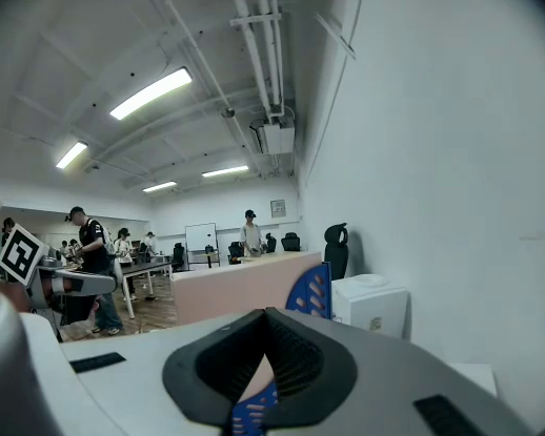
- What's the z-distance of the spot at pixel (224, 161) from the camera in meters? Just the number.
= 4.55
- What's the depth of the spot at pixel (234, 102) in this frame in meters? Just the number.
= 2.53
- distance from camera to the spot at pixel (304, 113) in meters? Just the number.
= 2.54
- How far away from the viewer does the spot at pixel (185, 92) sit in meters? Just the number.
= 2.12
